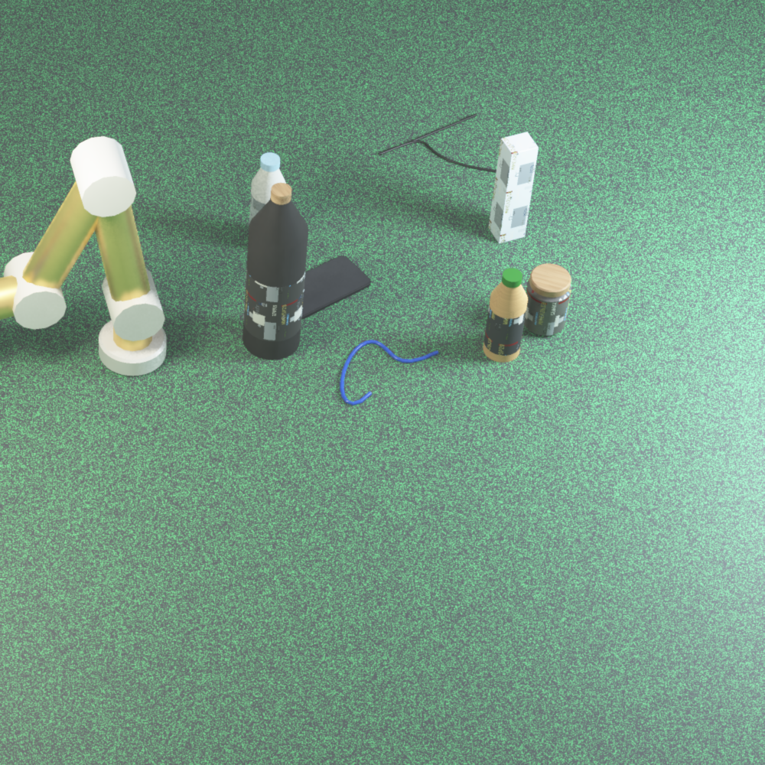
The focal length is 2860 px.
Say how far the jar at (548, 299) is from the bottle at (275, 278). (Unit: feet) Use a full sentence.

As the crow flies, the jar at (548, 299) to the bottle at (275, 278) is 1.4 feet.

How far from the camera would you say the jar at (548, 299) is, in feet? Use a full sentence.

From where the picture was taken, the jar at (548, 299) is about 14.3 feet away.

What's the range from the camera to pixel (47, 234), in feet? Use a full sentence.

Pixel (47, 234) sits 13.5 feet from the camera.

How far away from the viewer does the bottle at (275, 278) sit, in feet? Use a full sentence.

The camera's distance to the bottle at (275, 278) comes out to 13.8 feet.

